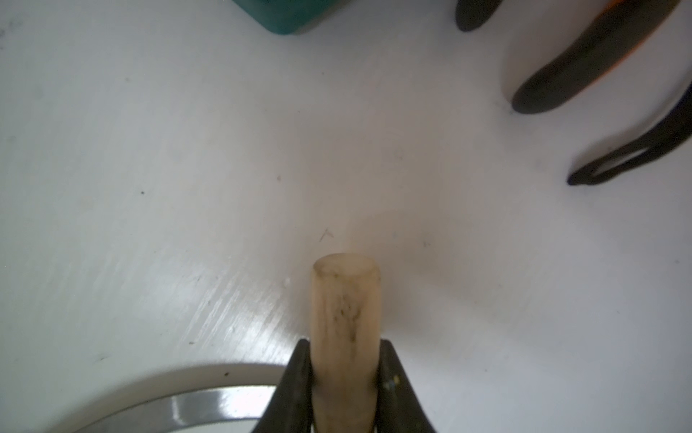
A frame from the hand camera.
the point at [603, 406] camera depth	115 millimeters
the point at [435, 91] z-depth	94 millimeters
the point at [416, 263] depth	103 millimeters
camera range to the point at [197, 333]	102 millimeters
measured distance the point at [435, 91] to the point at [463, 179]	35 millimeters
estimated depth of the point at [463, 179]	99 millimeters
depth at the point at [556, 336]	109 millimeters
